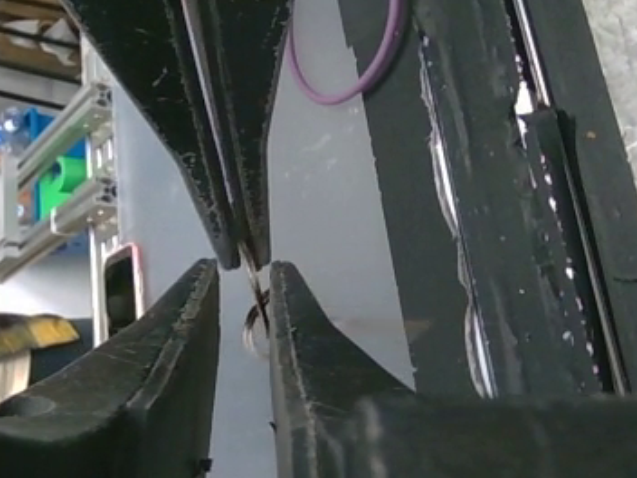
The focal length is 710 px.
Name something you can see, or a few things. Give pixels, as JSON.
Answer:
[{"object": "key", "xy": [257, 294]}]

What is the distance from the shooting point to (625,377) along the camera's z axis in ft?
1.18

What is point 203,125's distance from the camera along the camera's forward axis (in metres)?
0.14

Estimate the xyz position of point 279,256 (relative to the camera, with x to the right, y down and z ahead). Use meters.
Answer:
(-0.031, 0.013, 0.558)

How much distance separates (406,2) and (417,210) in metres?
0.14

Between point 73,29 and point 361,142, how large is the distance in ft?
6.67

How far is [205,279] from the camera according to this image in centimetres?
13.2

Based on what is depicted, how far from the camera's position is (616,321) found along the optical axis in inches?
14.30

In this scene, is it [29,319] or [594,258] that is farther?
[29,319]

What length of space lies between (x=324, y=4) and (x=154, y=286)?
33.1 centimetres

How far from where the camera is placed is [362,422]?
34 millimetres

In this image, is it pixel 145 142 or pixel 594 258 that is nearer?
pixel 594 258

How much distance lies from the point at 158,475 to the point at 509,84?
1.236 ft

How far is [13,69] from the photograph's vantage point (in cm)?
211.1

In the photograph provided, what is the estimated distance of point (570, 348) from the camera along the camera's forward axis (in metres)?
0.38

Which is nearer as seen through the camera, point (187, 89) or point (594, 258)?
point (187, 89)

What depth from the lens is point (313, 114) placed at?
53.6 cm

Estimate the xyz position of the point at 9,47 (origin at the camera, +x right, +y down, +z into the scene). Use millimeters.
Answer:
(-961, -593, 2113)
